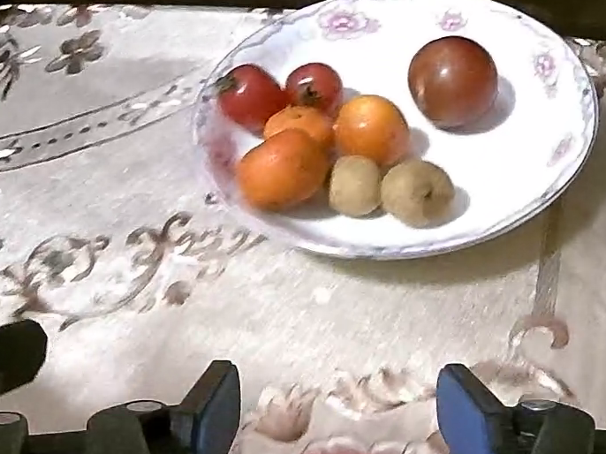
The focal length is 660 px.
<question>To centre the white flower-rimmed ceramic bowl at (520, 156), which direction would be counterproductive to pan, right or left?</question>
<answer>left</answer>
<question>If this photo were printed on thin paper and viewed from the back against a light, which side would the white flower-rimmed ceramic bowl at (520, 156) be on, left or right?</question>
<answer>left</answer>
